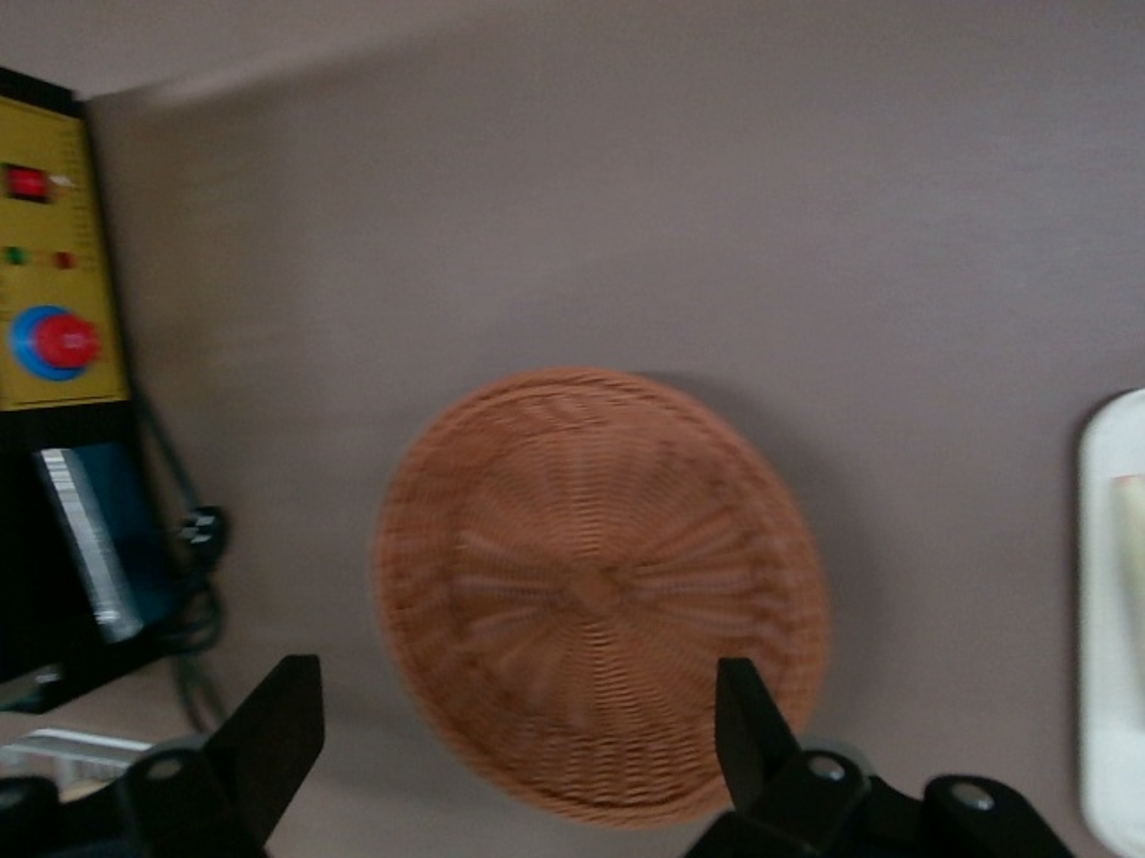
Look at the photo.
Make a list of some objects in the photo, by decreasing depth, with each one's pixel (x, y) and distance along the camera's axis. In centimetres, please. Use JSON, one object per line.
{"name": "clear plastic container", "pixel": [81, 764], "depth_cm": 66.5}
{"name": "yellow black control box", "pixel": [59, 342], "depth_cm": 52.9}
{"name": "round wicker basket", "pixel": [568, 562], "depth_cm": 47.0}
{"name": "white rectangular tray", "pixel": [1113, 442], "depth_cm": 36.1}

